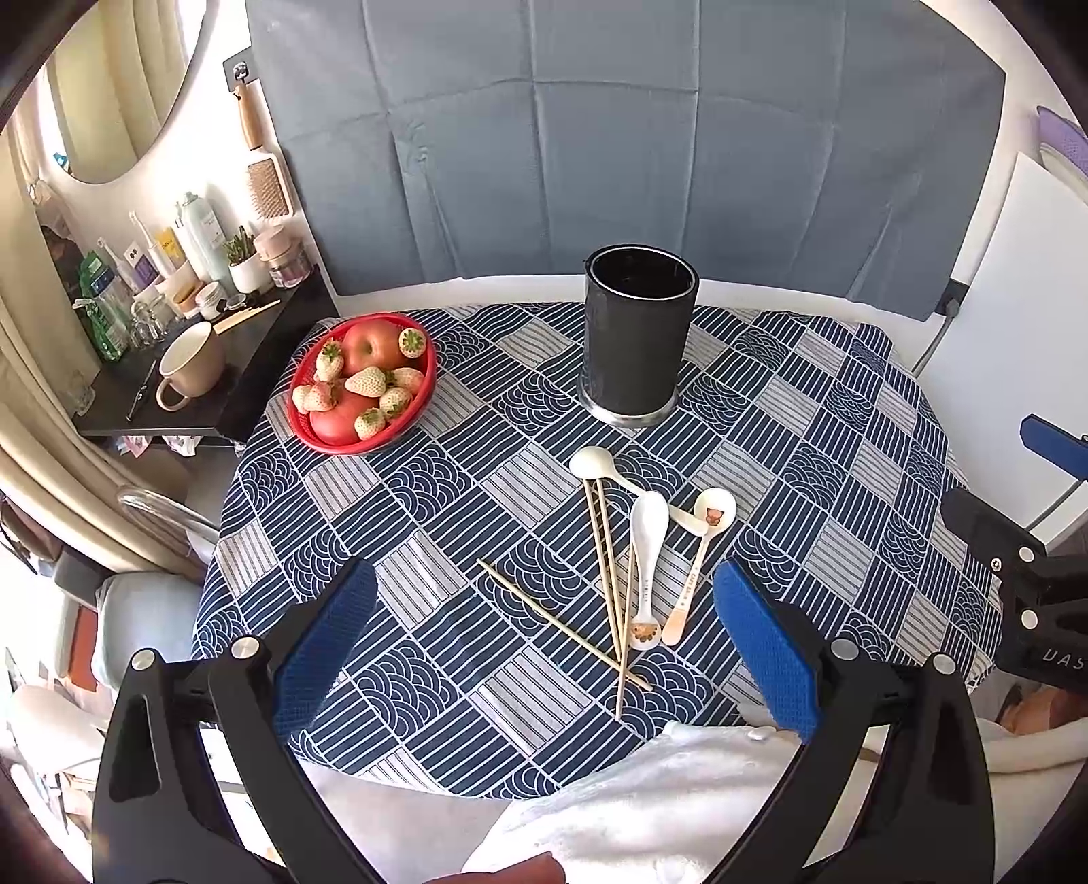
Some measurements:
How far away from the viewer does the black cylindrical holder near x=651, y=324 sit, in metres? Somewhere near 0.345 metres.
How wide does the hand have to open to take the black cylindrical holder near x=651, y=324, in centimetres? About 9.6 centimetres.
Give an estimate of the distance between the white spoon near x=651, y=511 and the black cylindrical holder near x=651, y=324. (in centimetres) I get 16.5 centimetres.
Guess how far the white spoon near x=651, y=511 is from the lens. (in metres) About 0.364 metres.
